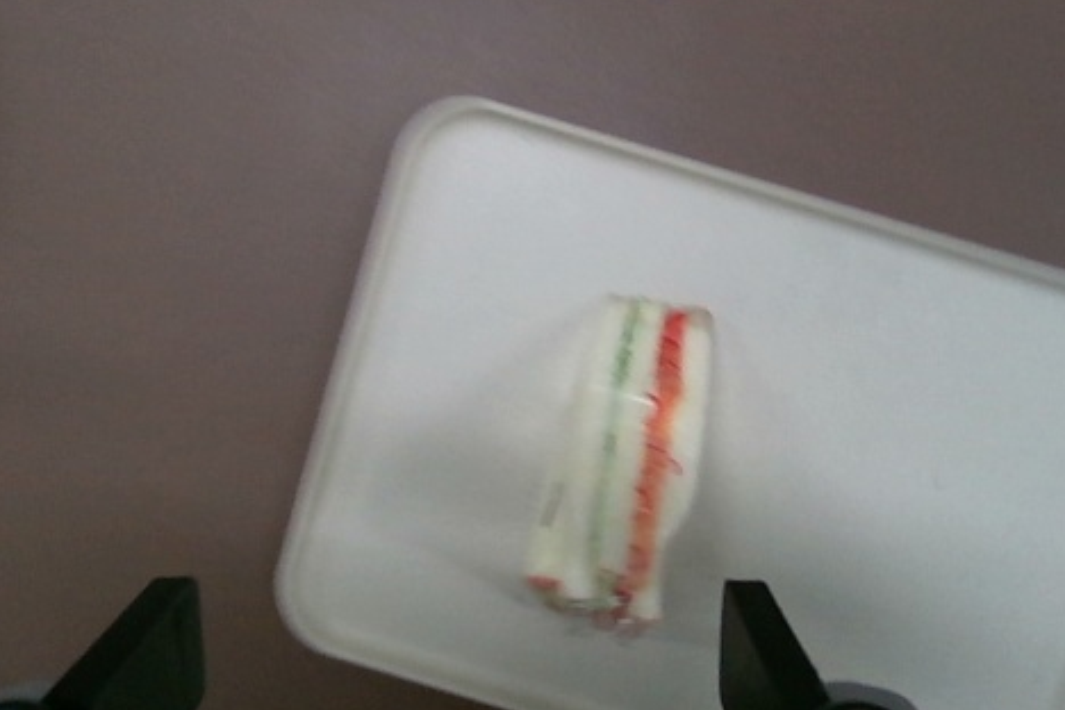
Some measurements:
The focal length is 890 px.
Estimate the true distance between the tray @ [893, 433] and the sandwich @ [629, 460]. 0.130 m
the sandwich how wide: 0.060 m
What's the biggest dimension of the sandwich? 0.138 m
